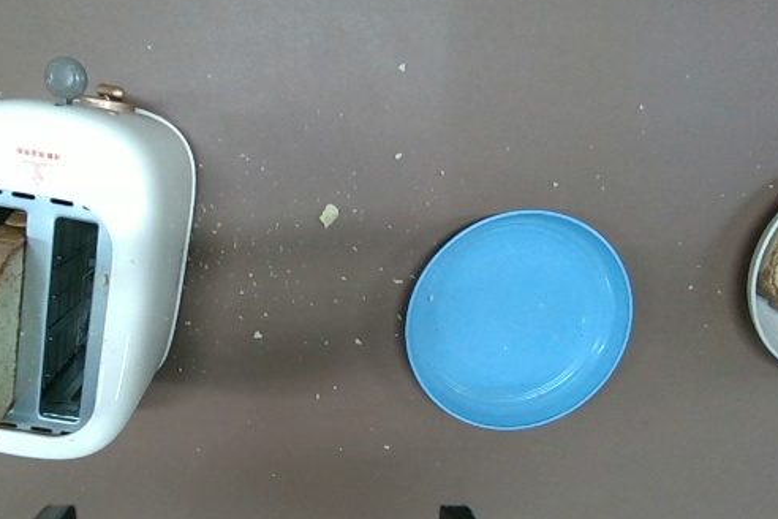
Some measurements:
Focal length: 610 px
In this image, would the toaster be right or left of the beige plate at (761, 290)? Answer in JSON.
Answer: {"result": "left"}
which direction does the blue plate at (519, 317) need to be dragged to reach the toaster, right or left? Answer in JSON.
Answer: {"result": "left"}
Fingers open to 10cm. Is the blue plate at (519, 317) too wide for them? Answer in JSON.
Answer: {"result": true}
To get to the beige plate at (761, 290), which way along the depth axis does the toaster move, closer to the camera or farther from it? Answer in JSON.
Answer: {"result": "farther"}
